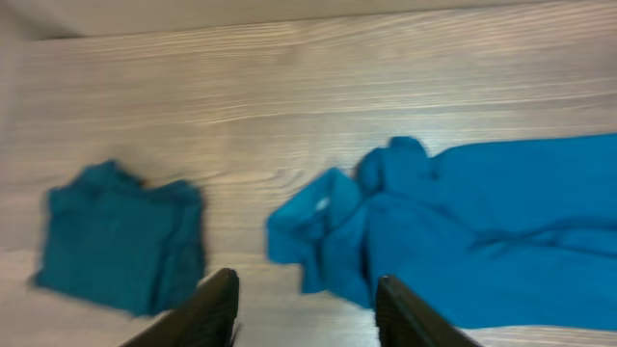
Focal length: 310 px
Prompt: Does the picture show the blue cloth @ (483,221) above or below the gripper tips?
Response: above

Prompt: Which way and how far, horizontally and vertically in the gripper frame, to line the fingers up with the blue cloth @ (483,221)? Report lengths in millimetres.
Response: 236 mm right and 171 mm down

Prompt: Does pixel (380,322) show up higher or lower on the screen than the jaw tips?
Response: lower

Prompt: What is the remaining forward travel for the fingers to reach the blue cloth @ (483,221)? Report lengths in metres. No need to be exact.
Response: roughly 0.28 m

